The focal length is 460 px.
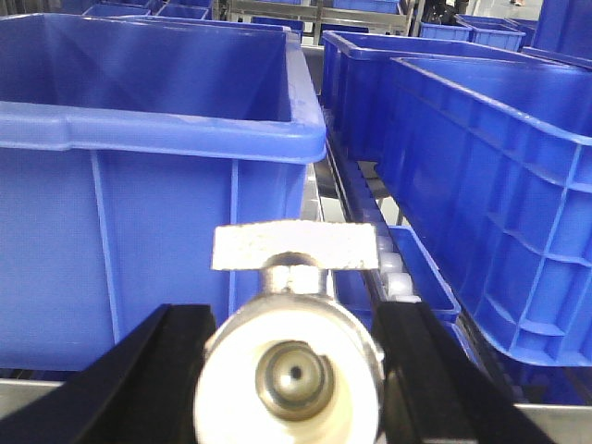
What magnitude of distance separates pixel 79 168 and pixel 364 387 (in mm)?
184

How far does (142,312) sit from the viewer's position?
26.6cm

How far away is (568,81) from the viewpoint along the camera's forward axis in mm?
642

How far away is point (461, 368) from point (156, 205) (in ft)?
0.598

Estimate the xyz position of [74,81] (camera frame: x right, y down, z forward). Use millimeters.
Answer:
(-286, -162, 620)

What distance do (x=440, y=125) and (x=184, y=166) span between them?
0.962 feet

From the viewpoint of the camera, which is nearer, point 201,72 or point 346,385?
point 346,385

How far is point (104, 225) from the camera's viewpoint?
232 millimetres

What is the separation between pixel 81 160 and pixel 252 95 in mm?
450

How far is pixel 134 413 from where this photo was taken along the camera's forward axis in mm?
74

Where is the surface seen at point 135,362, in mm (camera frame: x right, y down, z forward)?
(-27, 28, 81)

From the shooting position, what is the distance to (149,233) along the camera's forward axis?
9.53 inches

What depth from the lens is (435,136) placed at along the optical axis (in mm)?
446

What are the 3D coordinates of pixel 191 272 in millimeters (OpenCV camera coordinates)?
(-53, 40, 255)

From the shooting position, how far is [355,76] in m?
0.671

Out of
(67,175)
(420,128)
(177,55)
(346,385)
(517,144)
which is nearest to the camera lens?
(346,385)

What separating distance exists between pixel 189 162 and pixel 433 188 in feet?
0.982

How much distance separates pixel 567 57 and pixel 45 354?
2.778 feet

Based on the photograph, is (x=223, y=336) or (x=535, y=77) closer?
(x=223, y=336)

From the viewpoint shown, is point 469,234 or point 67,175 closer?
point 67,175

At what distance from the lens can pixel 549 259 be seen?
28.4 cm

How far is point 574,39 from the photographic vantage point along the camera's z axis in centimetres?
91.0

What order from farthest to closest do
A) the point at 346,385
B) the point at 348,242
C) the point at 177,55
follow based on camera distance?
the point at 177,55 > the point at 348,242 > the point at 346,385
